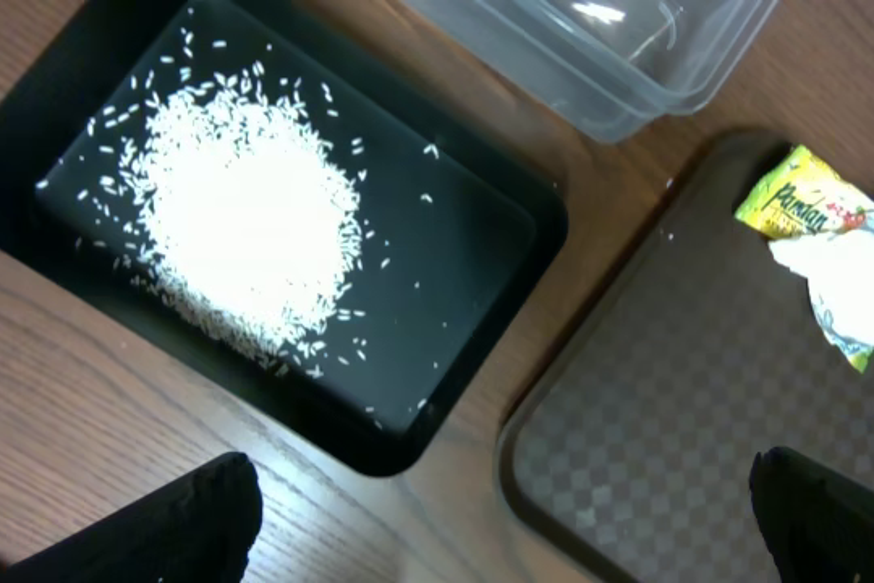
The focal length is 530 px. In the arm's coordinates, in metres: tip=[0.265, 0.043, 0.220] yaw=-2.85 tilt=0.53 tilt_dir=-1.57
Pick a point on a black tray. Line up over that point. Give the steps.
Black tray: at (471, 243)
Where the gripper would land: (438, 364)
Offset right in the image ≈ 0.019 m
Offset up in the image ≈ 0.075 m
Image right, in the arm's axes = (cos(yaw), sin(yaw)) = (cos(-2.85), sin(-2.85)) = (-0.958, -0.287)
Image up, in the arm's axes = (-sin(yaw), cos(yaw)) = (0.287, -0.958)
Move = offset right * image right + offset up * image up = 0.019 * (-0.958, -0.287) + 0.075 * (0.287, -0.958) = (0.003, -0.077) m
New position = tip + move = (0.265, 0.043) + (0.003, -0.077) = (0.268, -0.034) m
Distance to move = sqrt(0.003^2 + (-0.077)^2) = 0.077 m
Already lined up (within 0.02 m)? 0.077 >= 0.02, so no
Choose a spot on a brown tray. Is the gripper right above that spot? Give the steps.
Brown tray: at (698, 378)
Where the gripper would land: (438, 364)
Offset right in the image ≈ 0.168 m
Offset up in the image ≈ -0.009 m
Image right, in the arm's axes = (cos(yaw), sin(yaw)) = (cos(-2.85), sin(-2.85)) = (-0.958, -0.287)
Image up, in the arm's axes = (-sin(yaw), cos(yaw)) = (0.287, -0.958)
Move = offset right * image right + offset up * image up = 0.168 * (-0.958, -0.287) + (-0.009) * (0.287, -0.958) = (-0.164, -0.040) m
New position = tip + move = (0.265, 0.043) + (-0.164, -0.040) = (0.101, 0.003) m
Distance to move = sqrt((-0.164)^2 + (-0.040)^2) = 0.169 m
Lined up (within 0.02 m)? 0.169 >= 0.02, so no
